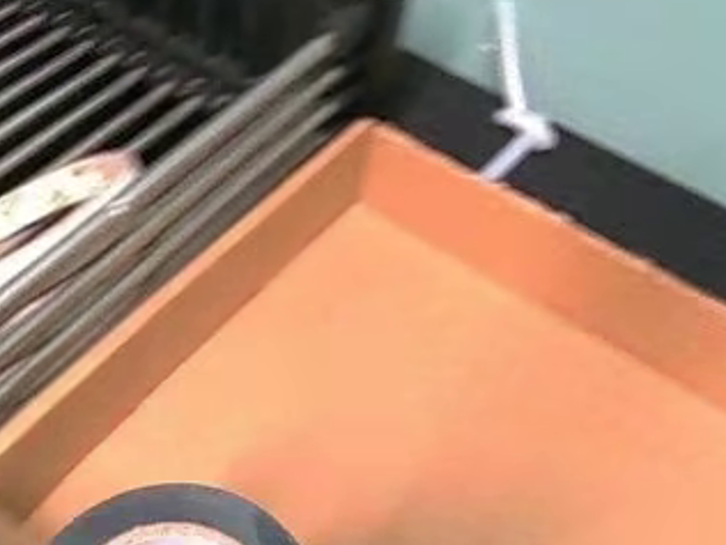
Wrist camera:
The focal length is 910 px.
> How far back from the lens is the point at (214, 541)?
7.1 in.
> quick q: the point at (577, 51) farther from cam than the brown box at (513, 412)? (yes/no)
Yes.
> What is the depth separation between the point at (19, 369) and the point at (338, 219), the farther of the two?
4.9 in.
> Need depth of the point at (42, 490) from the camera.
10.3 in.
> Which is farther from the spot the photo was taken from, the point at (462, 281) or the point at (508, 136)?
The point at (508, 136).
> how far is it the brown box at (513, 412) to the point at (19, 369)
6.4 in.
